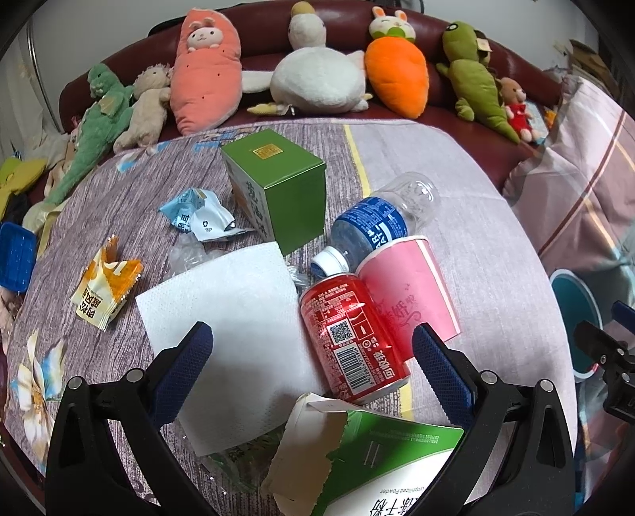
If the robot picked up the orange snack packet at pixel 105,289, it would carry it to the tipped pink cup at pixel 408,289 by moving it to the right in the frame.
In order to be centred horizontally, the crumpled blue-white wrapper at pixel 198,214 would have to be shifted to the right.
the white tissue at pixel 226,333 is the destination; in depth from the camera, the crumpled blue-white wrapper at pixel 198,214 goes closer
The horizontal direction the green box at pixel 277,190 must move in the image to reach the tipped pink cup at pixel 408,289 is right.
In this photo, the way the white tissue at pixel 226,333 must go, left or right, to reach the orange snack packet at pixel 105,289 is left.
